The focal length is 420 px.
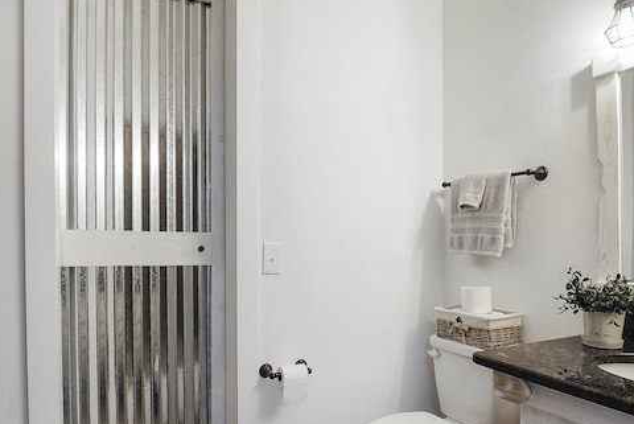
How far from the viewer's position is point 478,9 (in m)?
2.02

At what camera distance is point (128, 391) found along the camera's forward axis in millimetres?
1546

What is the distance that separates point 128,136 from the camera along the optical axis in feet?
5.28

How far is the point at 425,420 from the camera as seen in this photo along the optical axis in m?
1.66

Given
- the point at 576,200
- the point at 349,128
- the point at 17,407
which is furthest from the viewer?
the point at 349,128

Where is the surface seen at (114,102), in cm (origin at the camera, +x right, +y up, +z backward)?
(-77, 41, -159)

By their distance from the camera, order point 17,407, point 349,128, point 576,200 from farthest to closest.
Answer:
point 349,128
point 576,200
point 17,407

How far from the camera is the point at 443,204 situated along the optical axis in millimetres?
2173

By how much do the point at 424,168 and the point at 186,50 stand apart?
122cm

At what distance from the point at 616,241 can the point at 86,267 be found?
1.86m

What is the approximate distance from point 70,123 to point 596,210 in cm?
190

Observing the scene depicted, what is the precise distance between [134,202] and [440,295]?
1.51 m

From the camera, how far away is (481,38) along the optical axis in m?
2.00

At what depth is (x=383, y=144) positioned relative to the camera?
79.5 inches

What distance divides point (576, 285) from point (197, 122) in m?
1.51

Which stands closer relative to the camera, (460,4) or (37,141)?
(37,141)

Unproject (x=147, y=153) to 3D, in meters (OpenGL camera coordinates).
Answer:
(-0.66, 0.22, -1.64)

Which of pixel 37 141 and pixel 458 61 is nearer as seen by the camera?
pixel 37 141

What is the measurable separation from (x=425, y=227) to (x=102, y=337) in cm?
152

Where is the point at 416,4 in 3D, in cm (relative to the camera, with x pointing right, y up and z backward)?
(49, 102, -215)

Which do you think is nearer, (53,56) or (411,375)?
(53,56)

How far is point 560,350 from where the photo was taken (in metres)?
1.24

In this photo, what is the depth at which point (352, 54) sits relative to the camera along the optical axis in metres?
1.95
